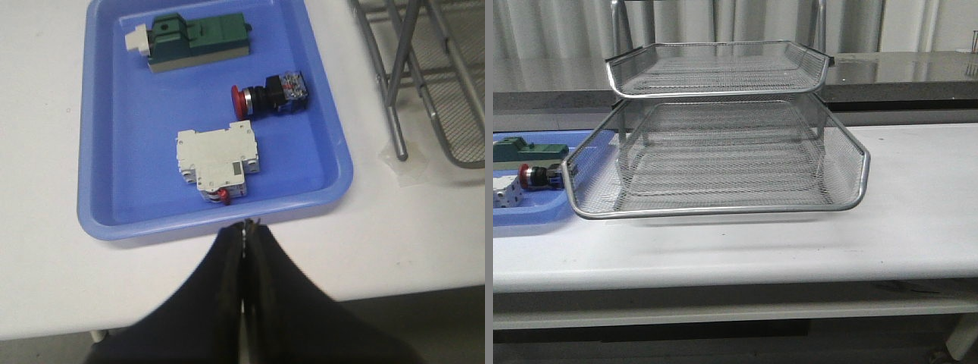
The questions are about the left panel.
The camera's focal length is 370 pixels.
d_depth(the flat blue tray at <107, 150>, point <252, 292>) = 12 inches.
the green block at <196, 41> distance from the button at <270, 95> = 4 inches.
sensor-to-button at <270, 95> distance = 15 inches.
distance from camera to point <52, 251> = 14 inches.
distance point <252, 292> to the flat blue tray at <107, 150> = 13 inches.
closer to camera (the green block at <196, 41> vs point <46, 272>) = Point <46, 272>.
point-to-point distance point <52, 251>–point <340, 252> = 11 inches.
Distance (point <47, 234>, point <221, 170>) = 7 inches.
